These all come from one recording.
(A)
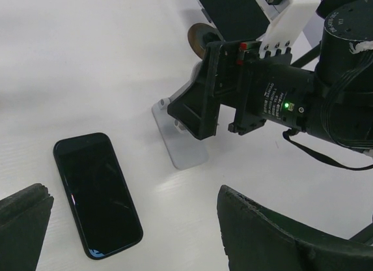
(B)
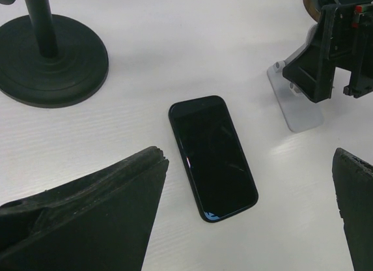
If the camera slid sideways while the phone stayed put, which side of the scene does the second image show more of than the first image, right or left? Left.
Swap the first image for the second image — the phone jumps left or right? Right.
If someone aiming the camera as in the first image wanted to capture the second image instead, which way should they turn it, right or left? Left.
